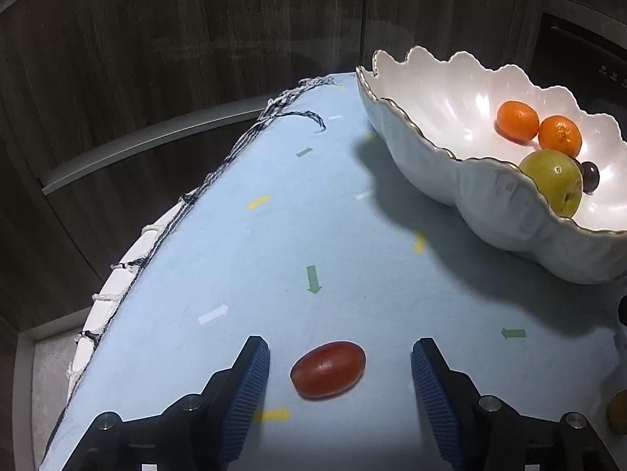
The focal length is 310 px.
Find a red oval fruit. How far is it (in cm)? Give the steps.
Position in the image: (331, 368)
Opposite edges: (294, 384), (365, 354)
Size in the image = √((365 - 294)² + (384 - 354)²) = 77 px
True size ≈ 2.9 cm
Distance from the camera = focal length × true size / size in the image = 310 × 2.9 / 77 = 11.7 cm
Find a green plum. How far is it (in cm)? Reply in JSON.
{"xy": [555, 172], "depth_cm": 14.4}
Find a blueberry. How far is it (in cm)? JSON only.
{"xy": [591, 177], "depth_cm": 19.9}
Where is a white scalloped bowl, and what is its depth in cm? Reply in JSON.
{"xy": [432, 109], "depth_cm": 24.6}
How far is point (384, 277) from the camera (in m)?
0.152
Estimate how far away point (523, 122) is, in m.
0.233
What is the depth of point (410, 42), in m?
0.431
